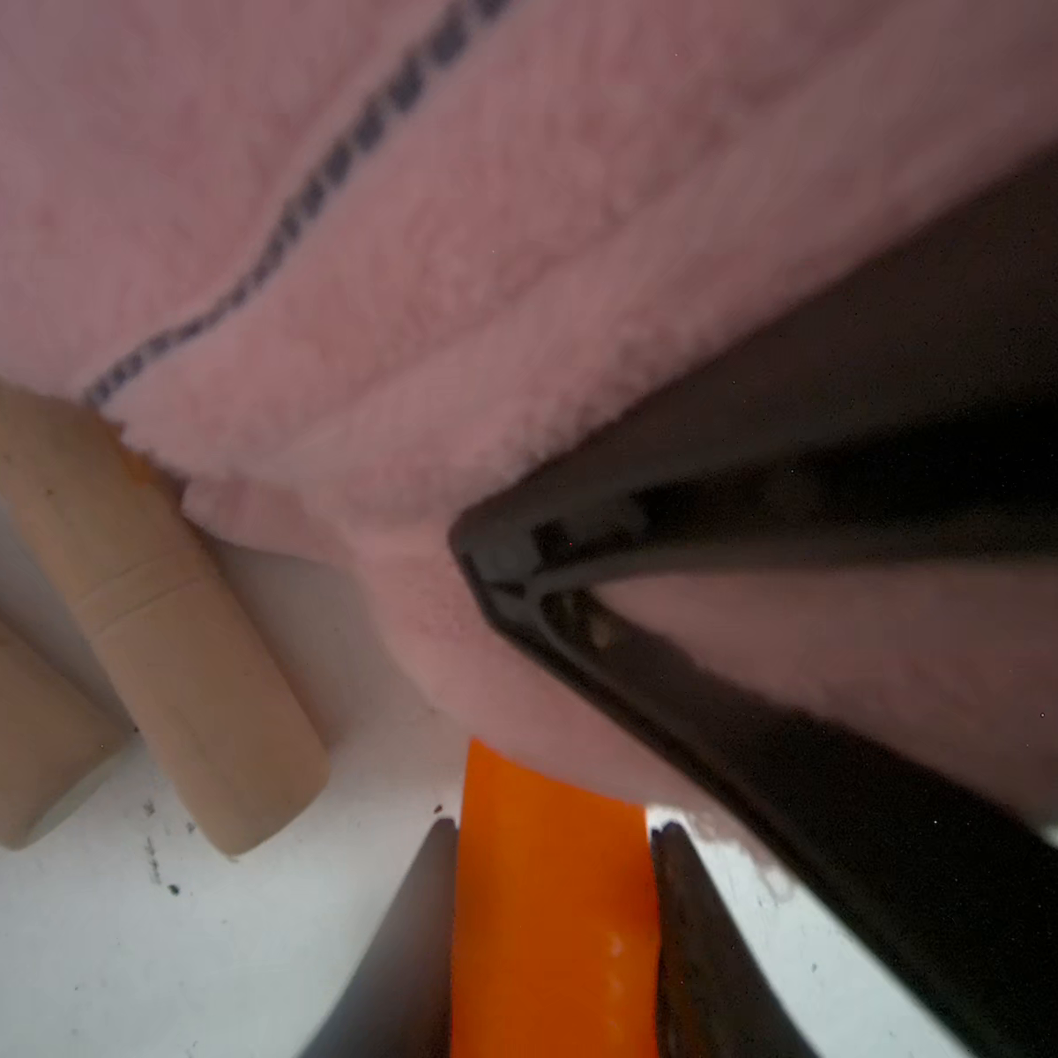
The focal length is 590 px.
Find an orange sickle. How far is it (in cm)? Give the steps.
Pixel: (558, 927)
Opposite edges: (455, 899), (656, 899)
Size in the image = 656 - 455 = 201 px
Actual size ~ 2.5 cm
Distance = focal length * actual size / size in the image = 590 * 2.5 / 201 = 7.3 cm
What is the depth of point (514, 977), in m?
0.069
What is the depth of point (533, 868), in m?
0.074
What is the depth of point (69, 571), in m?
0.100
